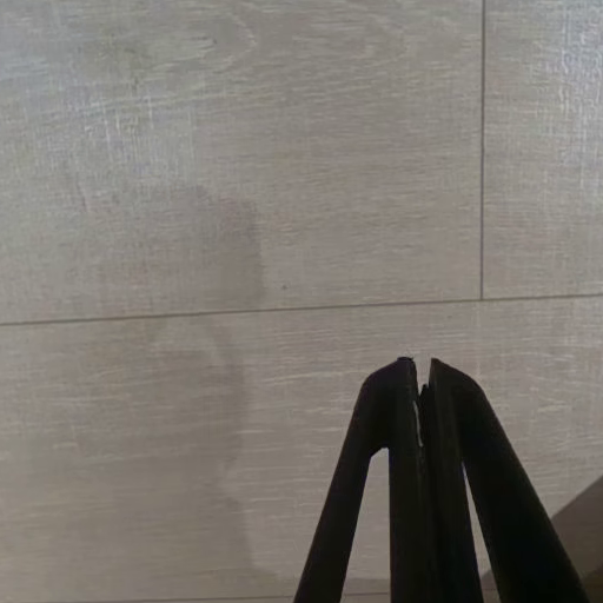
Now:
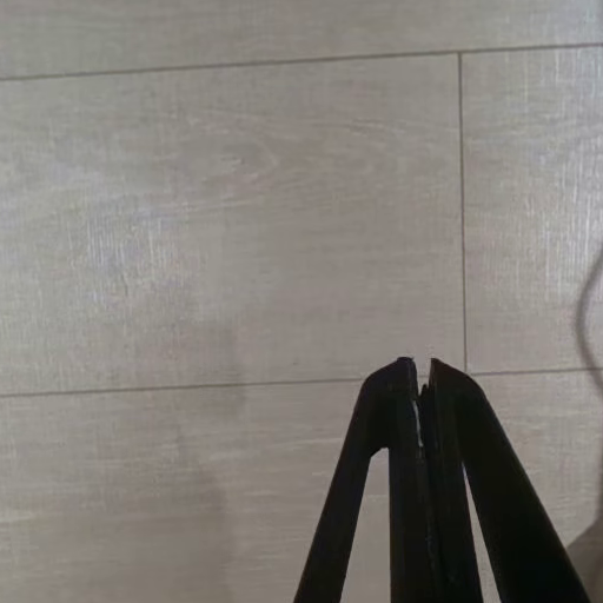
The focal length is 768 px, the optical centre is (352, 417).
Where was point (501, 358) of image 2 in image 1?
[522, 281]
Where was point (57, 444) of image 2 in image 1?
[18, 380]
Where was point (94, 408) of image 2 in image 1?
[57, 340]
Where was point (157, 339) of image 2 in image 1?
[123, 261]
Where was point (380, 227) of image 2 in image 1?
[384, 125]
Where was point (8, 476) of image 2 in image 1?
out of view
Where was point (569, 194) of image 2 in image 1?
out of view
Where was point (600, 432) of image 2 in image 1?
out of view
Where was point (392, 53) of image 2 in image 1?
out of view
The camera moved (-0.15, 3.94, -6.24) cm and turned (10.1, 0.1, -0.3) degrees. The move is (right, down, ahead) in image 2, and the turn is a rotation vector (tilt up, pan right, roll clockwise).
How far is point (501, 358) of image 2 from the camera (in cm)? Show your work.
In image 1: (522, 281)
Lens distortion: small
With the camera's turn undone = (522, 281) rotated by (-10.1, -0.1, 0.3) degrees = (518, 419)
Parallax in y = 419 − 358 = 61 px
Pixels from centre = 419 − 417 = 2 px
Depth = (focal length × move down − pixels from centre × move ahead) / parallax = (768 × 3.94 − 2 × (-6.24)) / 61 = (3025.92 − (-12.48)) / 61 = 3038.4 / 61 = 49.8 cm
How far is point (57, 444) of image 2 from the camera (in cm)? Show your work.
In image 1: (18, 380)
Lens distortion: small
With the camera's turn undone = (18, 380) rotated by (-10.1, -0.1, 0.3) degrees = (14, 514)
Parallax in y = 514 − 444 = 70 px
Pixels from centre = 514 − 417 = 97 px
Depth = (focal length × move down − pixels from centre × move ahead) / parallax = (768 × 3.94 − 97 × (-6.24)) / 70 = (3025.92 − (-605.28)) / 70 = 3631.2 / 70 = 51.9 cm
